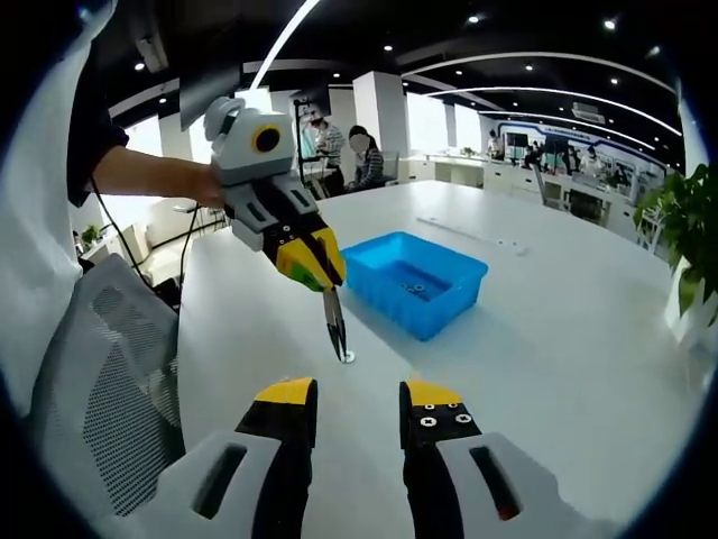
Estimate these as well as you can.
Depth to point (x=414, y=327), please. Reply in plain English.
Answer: The camera is separated from point (x=414, y=327) by 9.4 inches.
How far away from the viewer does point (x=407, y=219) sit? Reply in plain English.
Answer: The depth of point (x=407, y=219) is 23.4 inches.
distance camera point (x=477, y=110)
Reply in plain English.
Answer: In this image, the depth of point (x=477, y=110) is roughly 182.7 inches.
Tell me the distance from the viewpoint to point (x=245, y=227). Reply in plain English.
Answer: Seen from the camera, point (x=245, y=227) lies at a depth of 6.6 inches.
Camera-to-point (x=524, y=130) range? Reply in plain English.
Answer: The range from the camera to point (x=524, y=130) is 159.4 inches.
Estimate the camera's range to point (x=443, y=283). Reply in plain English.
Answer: Point (x=443, y=283) has a depth from the camera of 12.6 inches.
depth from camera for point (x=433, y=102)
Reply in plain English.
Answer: The camera depth at point (x=433, y=102) is 166.9 inches.
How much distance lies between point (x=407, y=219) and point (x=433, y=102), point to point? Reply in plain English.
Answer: The straight-line distance between point (x=407, y=219) and point (x=433, y=102) is 217.7 inches.
